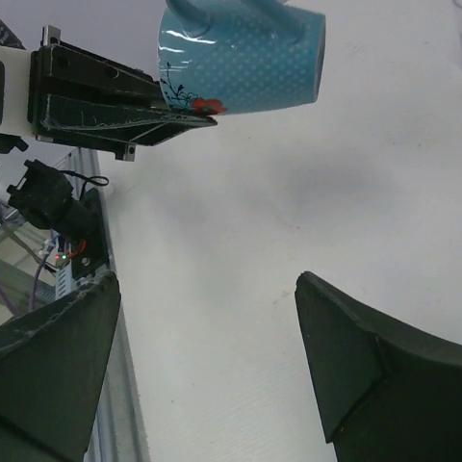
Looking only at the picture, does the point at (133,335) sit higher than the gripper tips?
no
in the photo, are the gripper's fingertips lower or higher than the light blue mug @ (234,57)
lower
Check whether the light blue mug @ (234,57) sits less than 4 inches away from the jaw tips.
no
